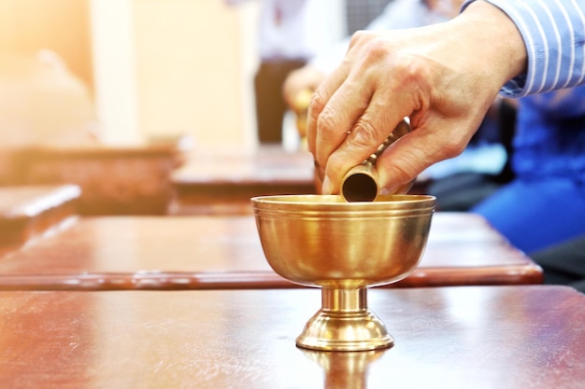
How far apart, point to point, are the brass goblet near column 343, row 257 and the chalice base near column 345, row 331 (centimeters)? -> 5.0cm.
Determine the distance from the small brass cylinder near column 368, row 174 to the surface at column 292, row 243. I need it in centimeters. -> 9.9cm.
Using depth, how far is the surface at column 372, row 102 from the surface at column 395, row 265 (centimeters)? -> 12.5cm.
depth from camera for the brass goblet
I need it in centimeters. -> 86.2cm.
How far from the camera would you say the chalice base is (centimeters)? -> 87.6cm.
